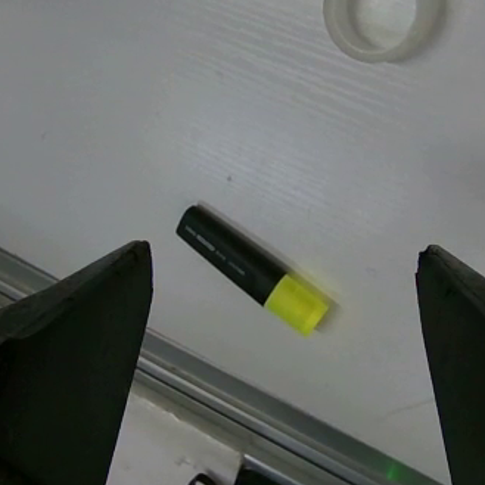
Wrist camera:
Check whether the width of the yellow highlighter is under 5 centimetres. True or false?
True.
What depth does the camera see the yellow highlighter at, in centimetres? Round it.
34
